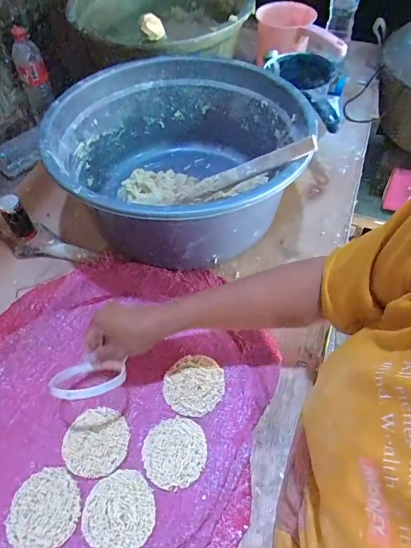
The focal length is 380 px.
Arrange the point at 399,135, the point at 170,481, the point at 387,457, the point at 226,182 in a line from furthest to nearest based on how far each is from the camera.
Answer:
1. the point at 399,135
2. the point at 226,182
3. the point at 170,481
4. the point at 387,457

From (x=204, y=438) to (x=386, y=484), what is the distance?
0.266m

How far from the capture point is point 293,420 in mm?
496

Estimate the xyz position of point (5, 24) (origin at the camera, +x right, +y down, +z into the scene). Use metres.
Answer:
(-0.467, -0.581, 0.890)

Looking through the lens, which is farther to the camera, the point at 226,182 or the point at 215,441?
the point at 226,182

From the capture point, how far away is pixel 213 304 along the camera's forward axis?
46.6cm

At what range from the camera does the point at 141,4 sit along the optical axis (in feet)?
3.346

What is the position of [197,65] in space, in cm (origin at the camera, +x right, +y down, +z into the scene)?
(-1.5, -39.3, 72.0)

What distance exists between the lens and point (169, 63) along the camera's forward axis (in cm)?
72.2

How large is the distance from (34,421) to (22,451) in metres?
0.037

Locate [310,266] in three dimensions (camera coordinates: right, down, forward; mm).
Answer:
(128, -10, 467)

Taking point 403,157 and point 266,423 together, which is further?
point 403,157

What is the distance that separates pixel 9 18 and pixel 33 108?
195 millimetres

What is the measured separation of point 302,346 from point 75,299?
357 mm

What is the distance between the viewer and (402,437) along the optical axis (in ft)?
0.817

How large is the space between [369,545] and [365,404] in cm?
8.8

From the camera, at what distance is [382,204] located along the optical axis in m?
1.078

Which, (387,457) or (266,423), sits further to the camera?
(266,423)

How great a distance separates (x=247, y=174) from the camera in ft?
1.849

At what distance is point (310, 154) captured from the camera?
20.37 inches

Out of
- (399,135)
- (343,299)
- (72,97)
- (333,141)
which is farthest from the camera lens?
(399,135)

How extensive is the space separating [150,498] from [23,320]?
0.320m

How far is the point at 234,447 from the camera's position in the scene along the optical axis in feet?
1.545
